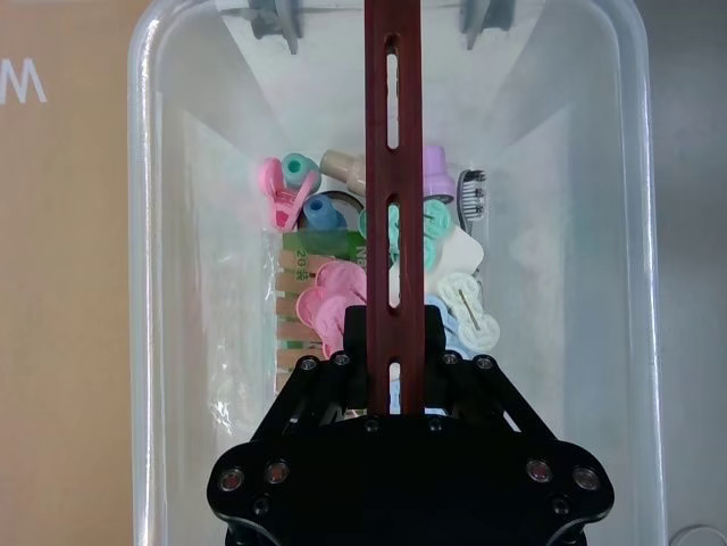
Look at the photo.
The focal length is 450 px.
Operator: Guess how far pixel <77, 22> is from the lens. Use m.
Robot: 0.382 meters
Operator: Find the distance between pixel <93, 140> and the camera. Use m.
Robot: 0.394 meters
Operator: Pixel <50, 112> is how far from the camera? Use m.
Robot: 0.391 meters
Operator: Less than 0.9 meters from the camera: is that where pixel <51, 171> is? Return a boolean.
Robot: true
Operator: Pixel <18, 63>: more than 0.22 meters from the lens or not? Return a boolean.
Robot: true
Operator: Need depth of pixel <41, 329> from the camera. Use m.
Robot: 0.414 meters
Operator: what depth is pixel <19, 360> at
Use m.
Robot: 0.417 meters
